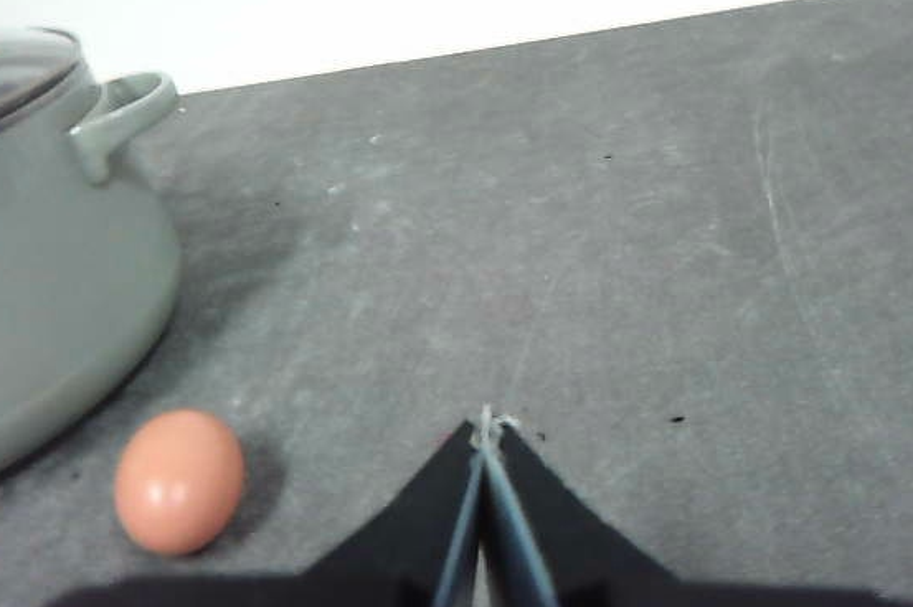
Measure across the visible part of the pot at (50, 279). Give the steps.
Actual span ≈ 18.8 cm
Edge pixels: (66, 32), (66, 428)
Span in pixels = 428 − 32 = 396 px
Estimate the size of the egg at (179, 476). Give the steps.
Actual span ≈ 5.3 cm
Edge pixels: (179, 409), (179, 555)
Span in pixels = 555 − 409 = 146 px
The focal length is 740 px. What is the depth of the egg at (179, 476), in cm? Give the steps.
Distance from the camera = focal length × actual span ÷ span in pixels = 740 × 5.3 ÷ 146 = 26.9 cm
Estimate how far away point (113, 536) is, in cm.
28.3
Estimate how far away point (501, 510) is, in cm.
10.3
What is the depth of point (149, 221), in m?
0.358
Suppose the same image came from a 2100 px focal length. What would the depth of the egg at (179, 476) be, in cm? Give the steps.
Distance from the camera = focal length × actual span ÷ span in pixels = 2100 × 5.3 ÷ 146 = 76.2 cm
